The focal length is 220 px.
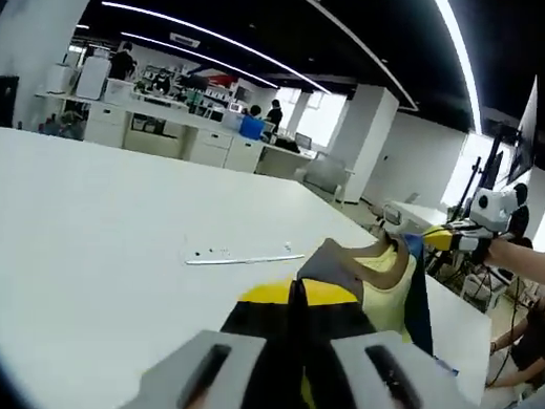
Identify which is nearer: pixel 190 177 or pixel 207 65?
pixel 190 177

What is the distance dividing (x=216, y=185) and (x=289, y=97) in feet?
18.031

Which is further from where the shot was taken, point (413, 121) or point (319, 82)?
point (319, 82)

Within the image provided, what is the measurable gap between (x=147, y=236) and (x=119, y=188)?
0.209m

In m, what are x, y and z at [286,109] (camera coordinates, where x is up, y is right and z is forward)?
(2.522, 0.331, 5.510)

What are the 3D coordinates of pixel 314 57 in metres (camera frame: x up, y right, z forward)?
(3.085, 0.820, 3.840)

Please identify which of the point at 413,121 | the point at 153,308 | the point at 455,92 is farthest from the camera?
the point at 413,121

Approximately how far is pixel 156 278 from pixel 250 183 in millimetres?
657

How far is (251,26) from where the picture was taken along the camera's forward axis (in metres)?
3.232

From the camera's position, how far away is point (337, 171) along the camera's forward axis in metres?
2.909

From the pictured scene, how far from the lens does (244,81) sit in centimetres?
533.9

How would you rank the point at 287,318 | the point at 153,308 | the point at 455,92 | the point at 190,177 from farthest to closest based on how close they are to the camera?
the point at 455,92
the point at 190,177
the point at 153,308
the point at 287,318

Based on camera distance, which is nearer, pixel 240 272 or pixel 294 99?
pixel 240 272

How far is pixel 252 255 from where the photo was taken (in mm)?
465

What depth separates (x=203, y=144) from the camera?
7.033 ft

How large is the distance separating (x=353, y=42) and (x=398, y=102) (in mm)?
2061

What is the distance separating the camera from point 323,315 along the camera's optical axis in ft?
0.259

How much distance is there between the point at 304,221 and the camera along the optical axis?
2.428 ft

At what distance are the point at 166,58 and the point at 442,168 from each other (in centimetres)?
769.7

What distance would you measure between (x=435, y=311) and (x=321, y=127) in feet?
17.815

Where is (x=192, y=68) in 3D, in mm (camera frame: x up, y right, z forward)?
(3955, -2507, 5400)

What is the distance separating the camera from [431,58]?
1.981 metres

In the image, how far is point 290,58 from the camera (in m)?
4.331
